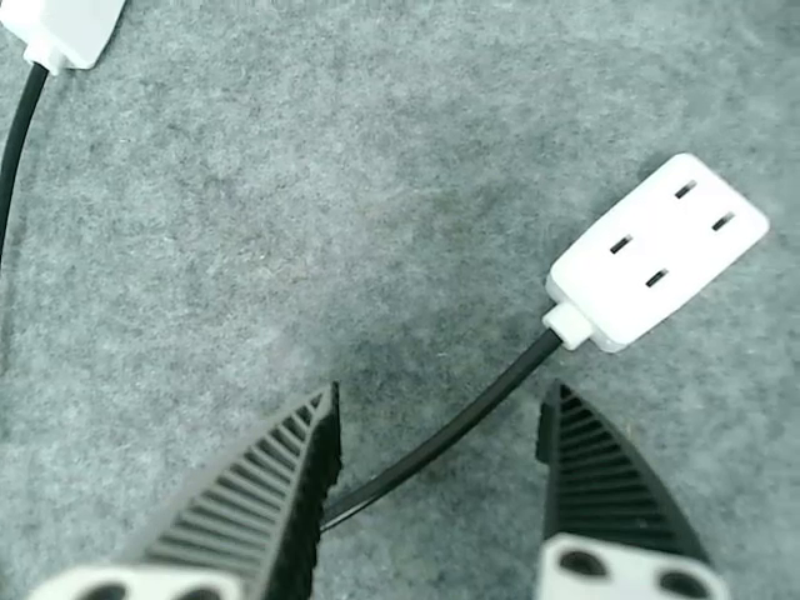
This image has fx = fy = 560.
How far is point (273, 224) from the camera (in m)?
0.186
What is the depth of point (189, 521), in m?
0.086
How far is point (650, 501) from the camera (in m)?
0.089
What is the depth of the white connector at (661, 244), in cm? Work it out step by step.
Physical size ≈ 5.7 cm
Endpoints: (558, 333), (730, 186)
Size in the image = √((730 − 558)² + (333 − 186)²) = 226 px
Depth = focal length × physical size / size in the image = 560 × 5.7 / 226 = 14.1 cm
